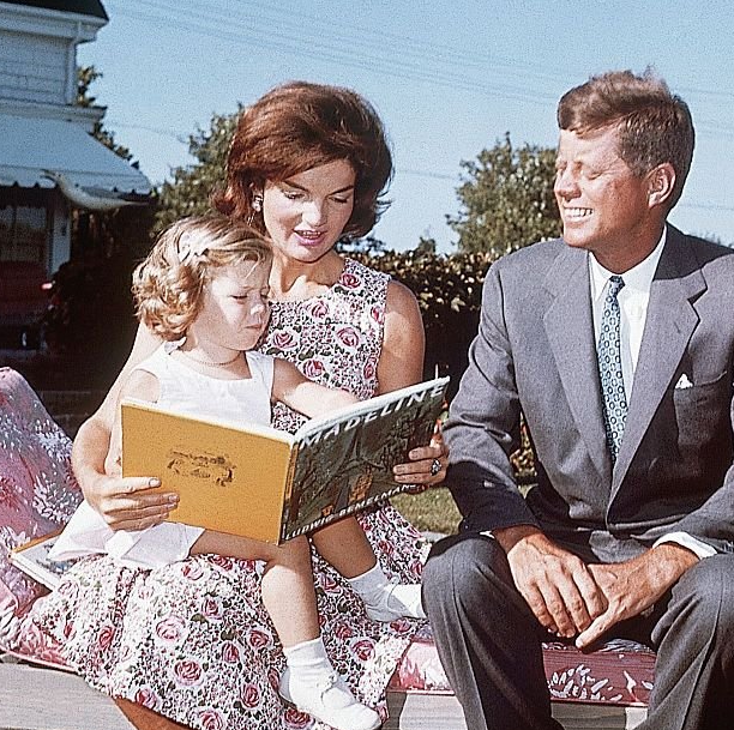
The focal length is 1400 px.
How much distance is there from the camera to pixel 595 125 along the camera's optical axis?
3.20 metres

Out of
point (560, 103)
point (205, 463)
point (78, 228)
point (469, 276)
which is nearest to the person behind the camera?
point (205, 463)

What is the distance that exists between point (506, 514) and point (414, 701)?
17.9 inches

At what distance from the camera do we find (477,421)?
3.36 metres

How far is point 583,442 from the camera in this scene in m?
3.25

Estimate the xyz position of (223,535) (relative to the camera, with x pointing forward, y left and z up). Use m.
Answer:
(3.05, 0.31, -0.37)

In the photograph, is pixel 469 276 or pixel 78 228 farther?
pixel 78 228

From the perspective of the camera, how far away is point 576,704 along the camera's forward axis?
2976 millimetres

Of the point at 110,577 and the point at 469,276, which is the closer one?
the point at 110,577

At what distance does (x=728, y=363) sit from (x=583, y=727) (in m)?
0.87

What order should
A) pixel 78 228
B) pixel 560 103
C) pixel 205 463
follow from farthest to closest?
pixel 78 228, pixel 560 103, pixel 205 463

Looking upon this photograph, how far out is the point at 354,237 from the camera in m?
3.73

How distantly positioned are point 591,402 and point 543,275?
0.35 metres

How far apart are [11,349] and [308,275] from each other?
44.8 ft

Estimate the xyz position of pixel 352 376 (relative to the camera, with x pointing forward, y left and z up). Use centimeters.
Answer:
(350, 4, -3)

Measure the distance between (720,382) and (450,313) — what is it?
6349mm

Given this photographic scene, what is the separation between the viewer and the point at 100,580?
318 cm

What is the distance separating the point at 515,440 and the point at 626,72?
0.94m

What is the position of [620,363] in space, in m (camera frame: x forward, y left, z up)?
(3.28, -0.60, 0.00)

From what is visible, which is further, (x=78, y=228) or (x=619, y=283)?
(x=78, y=228)

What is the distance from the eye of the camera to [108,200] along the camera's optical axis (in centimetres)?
1587

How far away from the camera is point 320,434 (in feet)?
8.66

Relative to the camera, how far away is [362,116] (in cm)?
350
